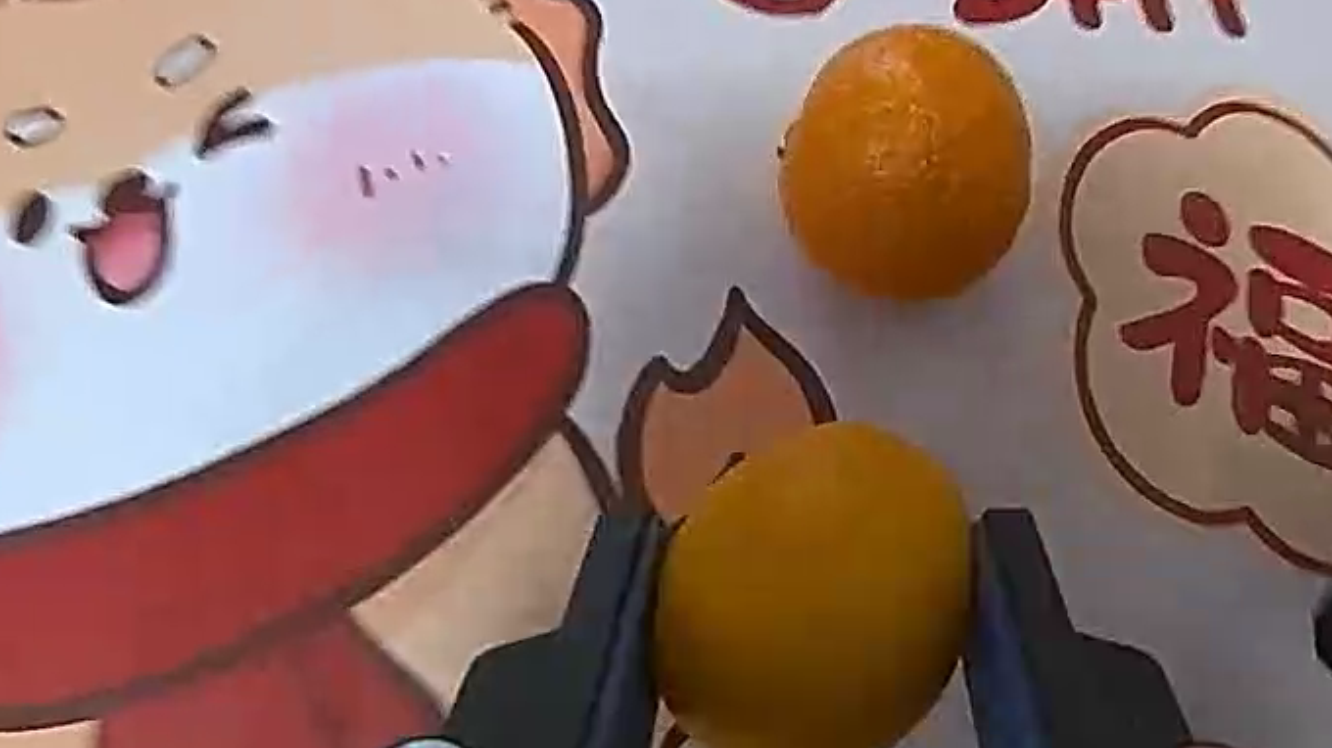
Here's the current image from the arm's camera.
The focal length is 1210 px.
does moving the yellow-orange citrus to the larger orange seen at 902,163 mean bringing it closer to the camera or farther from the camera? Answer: Farther.
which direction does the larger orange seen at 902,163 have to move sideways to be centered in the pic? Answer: Left.
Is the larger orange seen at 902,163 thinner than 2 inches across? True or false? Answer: True.
